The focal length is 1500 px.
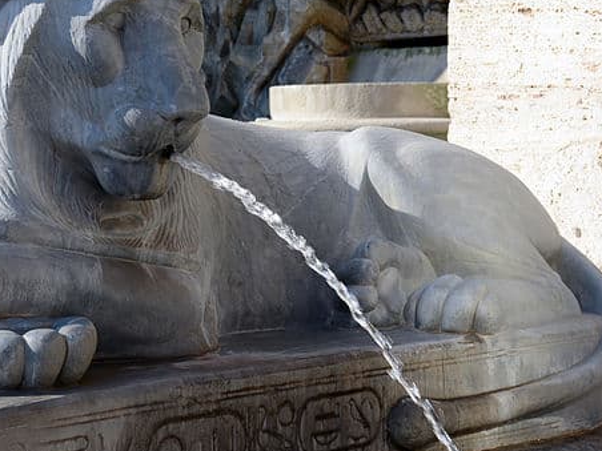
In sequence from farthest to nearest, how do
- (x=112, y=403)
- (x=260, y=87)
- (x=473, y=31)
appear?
1. (x=260, y=87)
2. (x=473, y=31)
3. (x=112, y=403)

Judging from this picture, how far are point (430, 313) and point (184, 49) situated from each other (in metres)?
1.16

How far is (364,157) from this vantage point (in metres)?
4.22

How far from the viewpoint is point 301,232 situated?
4.07 m

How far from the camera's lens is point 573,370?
4.24 metres

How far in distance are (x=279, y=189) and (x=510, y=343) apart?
0.75m

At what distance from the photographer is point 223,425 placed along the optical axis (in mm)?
3294

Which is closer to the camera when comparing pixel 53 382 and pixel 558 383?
pixel 53 382

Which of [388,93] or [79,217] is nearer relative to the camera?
[79,217]

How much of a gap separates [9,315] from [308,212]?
3.86 ft

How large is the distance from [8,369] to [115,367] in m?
0.41

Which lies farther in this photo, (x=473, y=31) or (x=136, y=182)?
(x=473, y=31)

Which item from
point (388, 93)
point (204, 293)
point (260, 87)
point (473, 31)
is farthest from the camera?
point (260, 87)

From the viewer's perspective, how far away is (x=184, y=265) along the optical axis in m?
3.56

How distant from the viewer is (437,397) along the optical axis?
3.86 meters

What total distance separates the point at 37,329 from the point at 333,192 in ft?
4.25

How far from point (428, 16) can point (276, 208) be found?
19.2 ft

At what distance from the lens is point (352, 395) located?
3.64 m

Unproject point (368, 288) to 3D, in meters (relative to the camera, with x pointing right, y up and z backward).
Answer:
(0.18, -0.17, -3.97)

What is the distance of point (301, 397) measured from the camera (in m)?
3.49

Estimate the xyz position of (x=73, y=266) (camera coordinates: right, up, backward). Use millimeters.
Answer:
(-491, -89, -3237)

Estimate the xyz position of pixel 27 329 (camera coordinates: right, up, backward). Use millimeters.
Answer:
(-569, -216, -3112)

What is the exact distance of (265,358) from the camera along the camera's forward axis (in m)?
3.50
